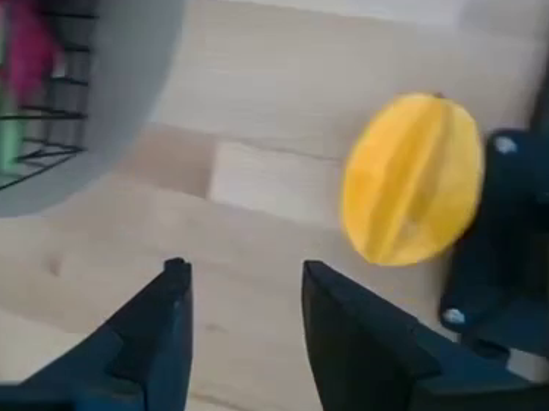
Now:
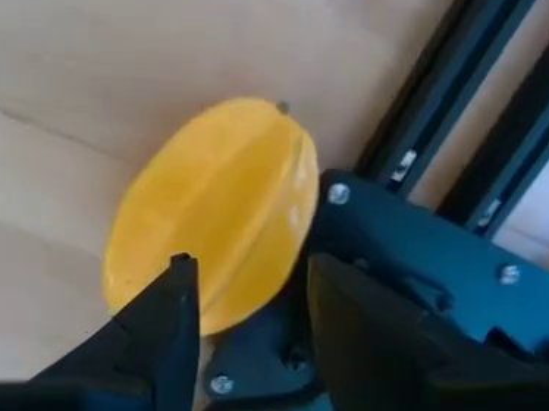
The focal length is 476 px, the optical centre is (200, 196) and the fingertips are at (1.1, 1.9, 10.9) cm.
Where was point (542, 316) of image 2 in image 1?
out of view
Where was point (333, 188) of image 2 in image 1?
[498, 141]
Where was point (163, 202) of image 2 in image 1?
[363, 181]
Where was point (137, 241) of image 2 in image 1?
[356, 212]
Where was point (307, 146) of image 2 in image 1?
[459, 114]
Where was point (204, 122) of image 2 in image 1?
[380, 120]
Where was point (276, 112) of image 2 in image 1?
[432, 98]
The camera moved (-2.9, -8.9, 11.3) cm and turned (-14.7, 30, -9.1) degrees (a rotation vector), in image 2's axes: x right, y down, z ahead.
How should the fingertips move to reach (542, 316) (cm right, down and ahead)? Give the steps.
In image 1: out of view, so can't triangulate
Estimated depth ≈ 24.7 cm
Right of the camera ≈ 18.0 cm
Down from the camera ≈ 6.3 cm
Offset = (right, down, depth) - fingertips = (18.0, 6.3, 24.7) - (1.1, 1.9, 10.9) = (16.9, 4.4, 13.8) cm
If I closed now, would that point be between the fingertips? no
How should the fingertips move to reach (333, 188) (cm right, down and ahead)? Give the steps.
In image 1: (498, 141)
Lens distortion: small
Corrected for the turn = (498, 141) rotated by (14.7, -30, 9.1) degrees = (237, 53)
Disparity in y = 53 - 188 = -135 px
Pixels from centre = 53 - 196 = -143 px
Depth = (focal length * move down - pixels from centre * move ahead) / disparity = (476 * (-8.9) - (-143) * 11.3) / (-135) = (-4236.4 - (-1615.9)) / (-135) = -2620.5 / (-135) = 19.4 cm
Right of the camera = (x - centre x) * depth / focal length = (333 - 200) * 19.4 / 476 = 5.4 cm
Down from the camera = (y - centre y) * depth / focal length = (188 - 196) * 19.4 / 476 = -0.3 cm
Offset = (right, down, depth) - fingertips = (5.4, -0.3, 19.4) - (1.1, 1.9, 10.9) = (4.3, -2.2, 8.5) cm
If I closed now, would that point be between the fingertips? no
